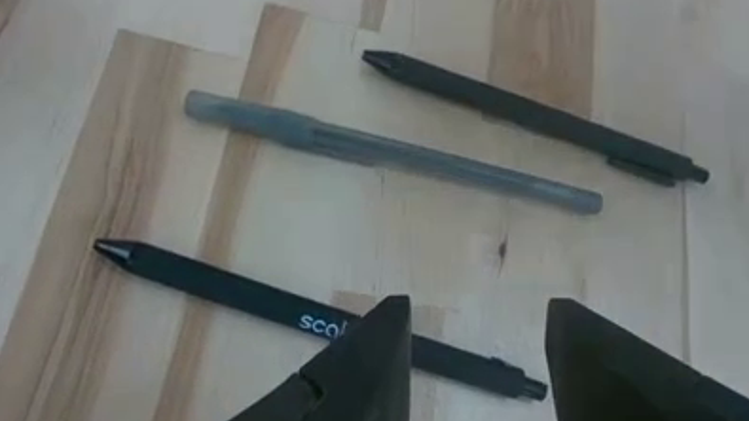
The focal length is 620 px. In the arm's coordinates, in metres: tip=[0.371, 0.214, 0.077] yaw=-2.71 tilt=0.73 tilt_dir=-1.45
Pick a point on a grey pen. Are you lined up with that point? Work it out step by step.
Grey pen: at (283, 126)
Where the gripper would land if it went straight down: (378, 364)
Gap right in the picture ≈ -0.036 m
Gap up in the picture ≈ 0.077 m
Picture right, in the arm's axes = (cos(yaw), sin(yaw)) = (cos(-2.71), sin(-2.71)) = (-0.908, -0.418)
Picture up, in the arm's axes = (-sin(yaw), cos(yaw)) = (0.418, -0.908)
Move = gap right * picture right + gap up * picture up = -0.036 * (-0.908, -0.418) + 0.077 * (0.418, -0.908) = (0.065, -0.055) m
Target = tip + move = (0.371, 0.214) + (0.065, -0.055) = (0.436, 0.159) m
Distance to move = sqrt(0.065^2 + (-0.055)^2) = 0.085 m
Lined up (within 0.02 m)? 0.085 >= 0.02, so no
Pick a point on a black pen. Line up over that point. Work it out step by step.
Black pen: at (638, 156)
Where the gripper would land if it went straight down: (378, 364)
Gap right in the picture ≈ 0.099 m
Gap up in the picture ≈ 0.082 m
Picture right, in the arm's axes = (cos(yaw), sin(yaw)) = (cos(-2.71), sin(-2.71)) = (-0.908, -0.418)
Picture up, in the arm's axes = (-sin(yaw), cos(yaw)) = (0.418, -0.908)
Move = gap right * picture right + gap up * picture up = 0.099 * (-0.908, -0.418) + 0.082 * (0.418, -0.908) = (-0.056, -0.116) m
Target = tip + move = (0.371, 0.214) + (-0.056, -0.116) = (0.315, 0.098) m
Distance to move = sqrt((-0.056)^2 + (-0.116)^2) = 0.129 m
Lined up to begin with (within 0.02 m)? 0.129 >= 0.02, so no
